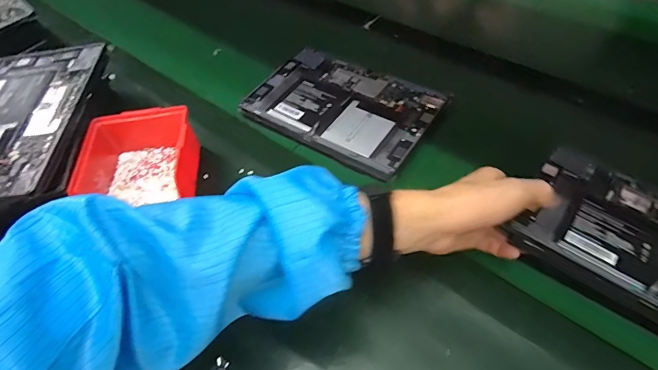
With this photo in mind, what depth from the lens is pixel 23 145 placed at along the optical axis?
44.9 cm

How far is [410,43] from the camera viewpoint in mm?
666

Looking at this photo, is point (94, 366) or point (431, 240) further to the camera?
point (431, 240)

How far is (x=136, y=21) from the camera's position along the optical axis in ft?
3.10

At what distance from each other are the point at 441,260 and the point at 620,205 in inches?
7.94

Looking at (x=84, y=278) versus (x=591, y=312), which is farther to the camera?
(x=591, y=312)

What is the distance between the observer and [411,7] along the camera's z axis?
1266mm

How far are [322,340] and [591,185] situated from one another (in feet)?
1.10

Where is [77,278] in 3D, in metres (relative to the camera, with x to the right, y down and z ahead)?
(-0.156, 0.058, 0.245)

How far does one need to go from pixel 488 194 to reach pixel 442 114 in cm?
25.4

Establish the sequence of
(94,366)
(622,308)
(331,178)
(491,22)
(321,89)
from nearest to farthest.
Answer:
(94,366)
(331,178)
(622,308)
(321,89)
(491,22)

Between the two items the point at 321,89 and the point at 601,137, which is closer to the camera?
the point at 601,137

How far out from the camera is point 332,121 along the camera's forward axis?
540 mm

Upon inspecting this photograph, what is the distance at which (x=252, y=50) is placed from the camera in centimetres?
97.1

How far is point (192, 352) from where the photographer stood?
0.908 feet

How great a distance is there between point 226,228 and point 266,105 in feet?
1.09

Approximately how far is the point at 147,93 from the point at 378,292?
1.621ft

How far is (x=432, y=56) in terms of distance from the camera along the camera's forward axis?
639 millimetres

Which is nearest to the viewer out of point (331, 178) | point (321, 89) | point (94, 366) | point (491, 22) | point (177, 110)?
point (94, 366)

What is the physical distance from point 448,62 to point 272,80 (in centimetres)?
28.0

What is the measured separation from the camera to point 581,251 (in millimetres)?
372

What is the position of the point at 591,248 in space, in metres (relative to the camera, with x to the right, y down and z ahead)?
(0.249, 0.060, 0.374)

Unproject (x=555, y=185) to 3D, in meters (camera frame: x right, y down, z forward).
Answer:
(0.250, 0.000, 0.437)
